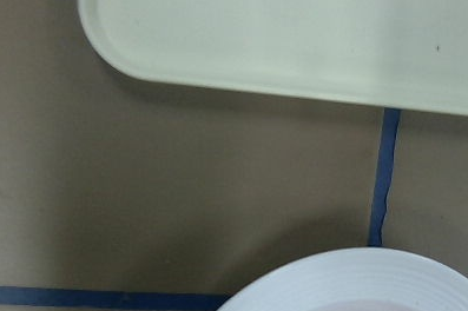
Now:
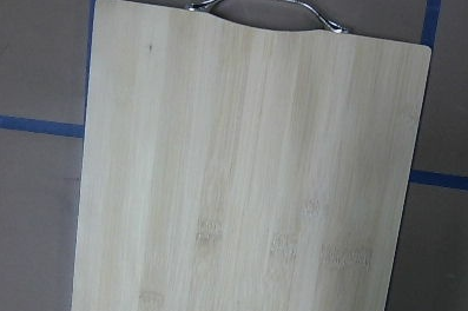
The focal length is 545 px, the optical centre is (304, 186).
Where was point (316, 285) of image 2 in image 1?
out of view
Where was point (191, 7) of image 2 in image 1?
out of view
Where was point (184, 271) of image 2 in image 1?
out of view
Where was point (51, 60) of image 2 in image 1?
out of view
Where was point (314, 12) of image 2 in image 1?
out of view
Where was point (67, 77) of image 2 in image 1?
out of view
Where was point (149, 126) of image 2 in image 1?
out of view
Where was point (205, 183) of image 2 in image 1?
out of view
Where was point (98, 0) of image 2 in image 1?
out of view
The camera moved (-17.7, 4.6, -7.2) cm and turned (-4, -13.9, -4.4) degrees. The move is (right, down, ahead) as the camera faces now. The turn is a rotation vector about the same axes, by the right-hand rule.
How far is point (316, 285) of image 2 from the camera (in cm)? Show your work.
Match in image 1: out of view, so can't triangulate
Depth by eye: about 41.5 cm
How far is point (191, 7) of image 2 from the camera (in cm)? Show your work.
Match in image 1: out of view, so can't triangulate
Depth by eye: about 38.9 cm
